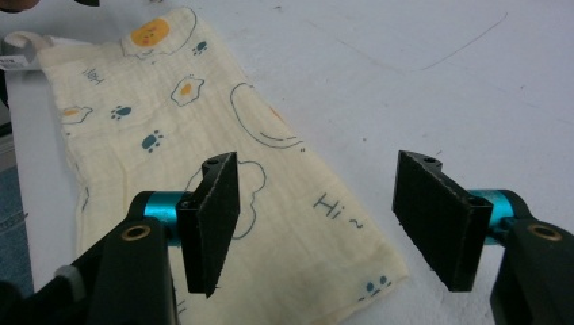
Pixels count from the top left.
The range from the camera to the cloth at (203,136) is 20.4 cm.
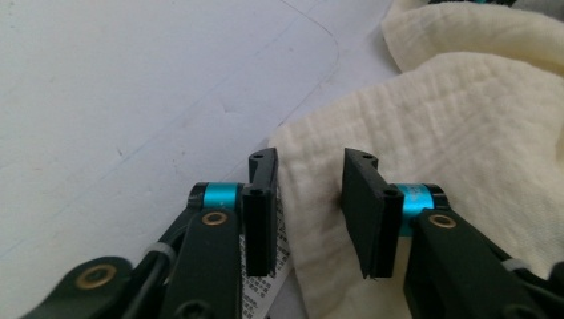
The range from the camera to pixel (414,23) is 16.7 cm.
